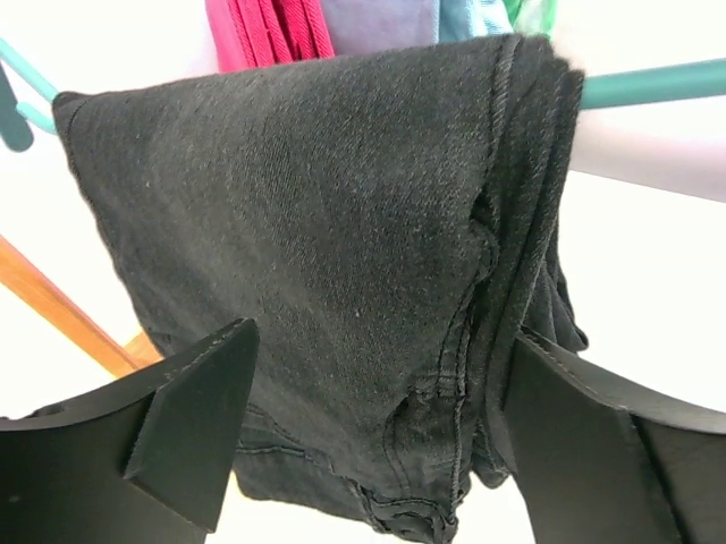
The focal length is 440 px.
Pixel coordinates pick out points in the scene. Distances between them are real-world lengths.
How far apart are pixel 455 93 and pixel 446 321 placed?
5.3cm

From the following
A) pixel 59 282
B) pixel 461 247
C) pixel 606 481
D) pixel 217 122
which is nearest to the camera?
pixel 606 481

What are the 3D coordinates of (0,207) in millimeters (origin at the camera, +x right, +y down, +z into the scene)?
(-345, -61, 410)

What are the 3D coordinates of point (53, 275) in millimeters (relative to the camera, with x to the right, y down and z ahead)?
(-334, 3, 465)

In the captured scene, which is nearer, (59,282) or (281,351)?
(281,351)

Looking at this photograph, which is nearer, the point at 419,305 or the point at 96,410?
the point at 96,410

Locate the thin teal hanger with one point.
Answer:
[652, 85]

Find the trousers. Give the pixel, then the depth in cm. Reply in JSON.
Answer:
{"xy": [329, 227], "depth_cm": 11.3}

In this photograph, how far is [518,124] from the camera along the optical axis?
0.088m

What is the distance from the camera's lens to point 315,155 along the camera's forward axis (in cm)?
10.7

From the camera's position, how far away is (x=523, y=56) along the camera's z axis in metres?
0.086

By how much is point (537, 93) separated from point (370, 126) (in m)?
0.036

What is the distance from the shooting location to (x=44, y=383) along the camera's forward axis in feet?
1.620

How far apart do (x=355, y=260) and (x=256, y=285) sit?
4.7 cm

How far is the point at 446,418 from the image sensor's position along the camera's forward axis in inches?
5.08

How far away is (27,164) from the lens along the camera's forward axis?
416 millimetres

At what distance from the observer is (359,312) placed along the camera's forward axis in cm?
12.1

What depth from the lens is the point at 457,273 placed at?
0.335ft
